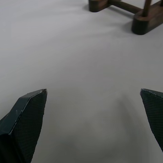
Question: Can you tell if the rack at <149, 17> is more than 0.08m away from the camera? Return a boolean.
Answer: True

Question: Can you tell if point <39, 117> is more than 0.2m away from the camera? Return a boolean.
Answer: False

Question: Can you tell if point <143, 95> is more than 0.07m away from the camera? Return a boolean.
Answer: True

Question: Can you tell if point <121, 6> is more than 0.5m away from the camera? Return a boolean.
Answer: False

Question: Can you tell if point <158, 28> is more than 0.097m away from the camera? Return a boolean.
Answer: True

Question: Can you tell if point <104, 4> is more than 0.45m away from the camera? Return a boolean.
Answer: False

